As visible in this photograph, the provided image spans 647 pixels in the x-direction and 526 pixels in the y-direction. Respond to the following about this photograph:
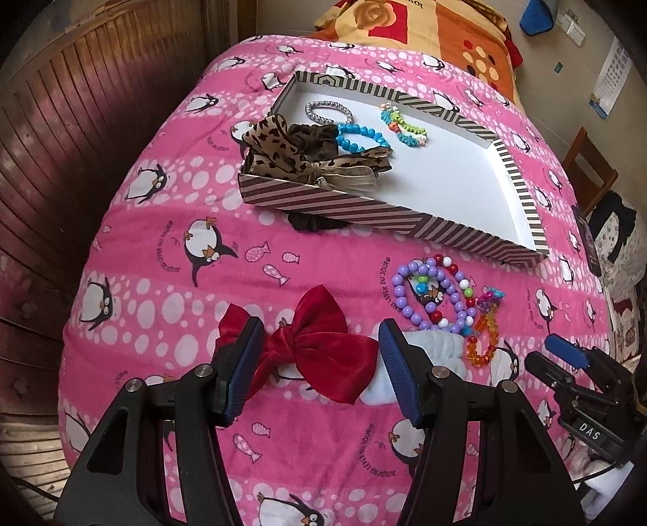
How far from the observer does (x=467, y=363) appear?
17.9 centimetres

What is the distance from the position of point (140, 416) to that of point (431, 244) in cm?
24.1

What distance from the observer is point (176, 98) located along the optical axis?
40.7 cm

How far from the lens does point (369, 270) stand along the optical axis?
20.1 cm

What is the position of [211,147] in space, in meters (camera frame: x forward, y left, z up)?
(0.227, 0.115, 0.125)

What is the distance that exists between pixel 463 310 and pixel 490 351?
0.053m

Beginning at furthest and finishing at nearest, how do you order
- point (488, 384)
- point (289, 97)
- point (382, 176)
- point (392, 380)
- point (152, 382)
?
point (289, 97), point (382, 176), point (488, 384), point (152, 382), point (392, 380)

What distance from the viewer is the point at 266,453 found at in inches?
5.36

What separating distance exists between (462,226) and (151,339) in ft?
0.867

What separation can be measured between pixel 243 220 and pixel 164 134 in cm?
17.5

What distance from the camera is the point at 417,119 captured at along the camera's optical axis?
306 mm

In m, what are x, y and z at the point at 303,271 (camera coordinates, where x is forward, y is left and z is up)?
(0.194, 0.013, -0.005)

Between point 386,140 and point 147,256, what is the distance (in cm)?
28.6

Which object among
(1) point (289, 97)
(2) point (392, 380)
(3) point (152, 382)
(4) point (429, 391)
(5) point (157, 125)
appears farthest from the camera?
(5) point (157, 125)

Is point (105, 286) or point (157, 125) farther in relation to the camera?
point (157, 125)

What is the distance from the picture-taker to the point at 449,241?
206mm

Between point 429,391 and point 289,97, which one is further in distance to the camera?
point 289,97

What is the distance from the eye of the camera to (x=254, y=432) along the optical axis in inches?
5.59

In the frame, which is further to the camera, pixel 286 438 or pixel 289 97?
pixel 289 97

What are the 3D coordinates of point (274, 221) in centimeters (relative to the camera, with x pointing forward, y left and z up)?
(21.0, 3.9, 3.8)

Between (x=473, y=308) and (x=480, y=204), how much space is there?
14.1 centimetres

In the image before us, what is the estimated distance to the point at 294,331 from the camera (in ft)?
0.526

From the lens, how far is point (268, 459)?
0.134m
